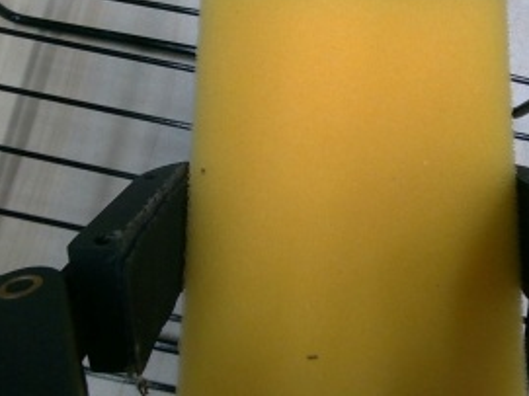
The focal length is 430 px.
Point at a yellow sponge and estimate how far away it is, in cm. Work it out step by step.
Position in the image: (354, 274)
Endpoints: (192, 184), (514, 184)
Apparent span = 514 − 192 = 322 px
Actual span ≈ 6.1 cm
Depth = focal length × actual span ÷ apparent span = 430 × 6.1 ÷ 322 = 8.1 cm
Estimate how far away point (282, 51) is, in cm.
8.1
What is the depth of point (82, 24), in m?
0.161
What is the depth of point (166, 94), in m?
0.158
